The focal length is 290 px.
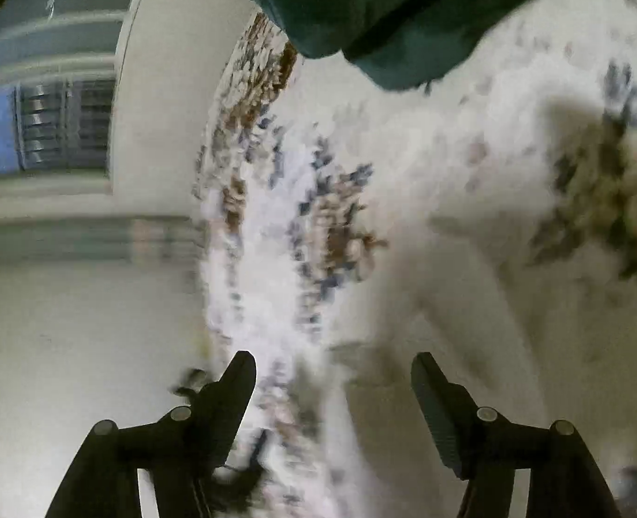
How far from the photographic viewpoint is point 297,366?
39.5cm

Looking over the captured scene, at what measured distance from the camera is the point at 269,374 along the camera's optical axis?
46.9cm

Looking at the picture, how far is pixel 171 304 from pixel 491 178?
205.8 centimetres

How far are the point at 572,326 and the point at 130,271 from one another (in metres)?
2.24

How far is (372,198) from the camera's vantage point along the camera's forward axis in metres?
0.28

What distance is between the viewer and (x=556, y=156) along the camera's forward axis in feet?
0.44

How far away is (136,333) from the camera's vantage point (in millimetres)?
1610

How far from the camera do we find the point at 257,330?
1.648 feet

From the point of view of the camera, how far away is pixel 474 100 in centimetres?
18.3

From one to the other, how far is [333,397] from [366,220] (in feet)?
0.71

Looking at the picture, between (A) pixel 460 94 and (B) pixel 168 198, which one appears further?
(B) pixel 168 198

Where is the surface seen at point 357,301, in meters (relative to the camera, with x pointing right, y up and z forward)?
(0.041, -0.044, 0.296)

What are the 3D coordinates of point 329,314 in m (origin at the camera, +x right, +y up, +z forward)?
(0.013, -0.066, 0.334)

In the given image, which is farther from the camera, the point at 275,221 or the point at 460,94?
the point at 275,221

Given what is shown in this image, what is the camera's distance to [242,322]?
558 millimetres

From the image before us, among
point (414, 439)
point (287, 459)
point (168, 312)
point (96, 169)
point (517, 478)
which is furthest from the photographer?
point (168, 312)

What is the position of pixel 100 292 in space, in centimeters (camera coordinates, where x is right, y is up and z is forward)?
(-153.0, -19.8, 156.6)

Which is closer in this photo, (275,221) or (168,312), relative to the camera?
(275,221)

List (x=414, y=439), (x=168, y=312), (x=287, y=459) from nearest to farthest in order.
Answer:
(x=414, y=439), (x=287, y=459), (x=168, y=312)

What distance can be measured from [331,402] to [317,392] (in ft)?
0.10

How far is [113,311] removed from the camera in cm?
157.3

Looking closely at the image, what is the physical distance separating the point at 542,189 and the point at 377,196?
157 mm

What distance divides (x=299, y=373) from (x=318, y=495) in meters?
0.22
